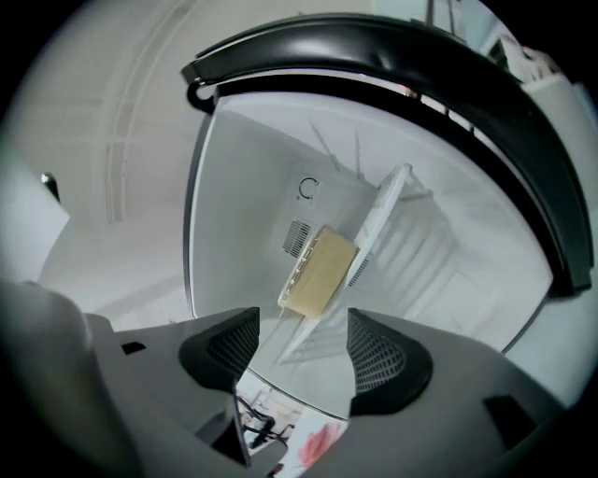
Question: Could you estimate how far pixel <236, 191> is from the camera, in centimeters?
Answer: 18.5 cm

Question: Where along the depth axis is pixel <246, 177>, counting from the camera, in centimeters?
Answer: 18.5 cm

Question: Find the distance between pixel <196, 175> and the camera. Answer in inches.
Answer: 5.2 in

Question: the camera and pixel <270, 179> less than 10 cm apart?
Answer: No

